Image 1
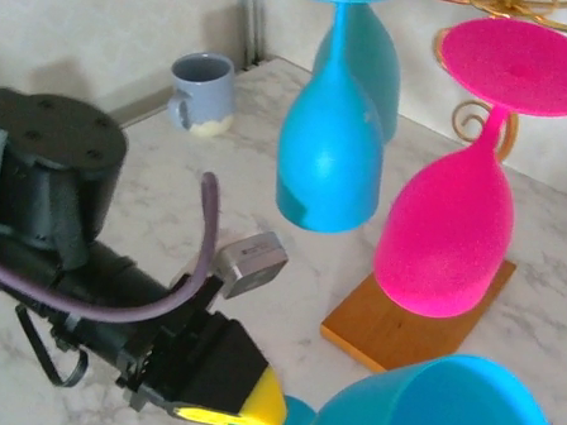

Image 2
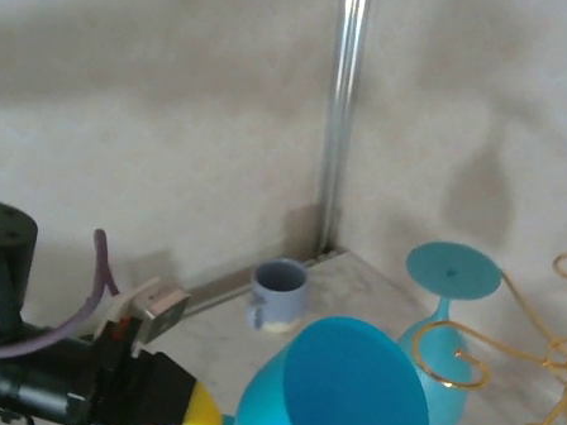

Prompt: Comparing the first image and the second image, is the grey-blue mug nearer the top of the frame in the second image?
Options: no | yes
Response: no

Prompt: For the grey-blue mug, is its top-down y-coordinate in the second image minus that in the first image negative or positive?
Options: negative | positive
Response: positive

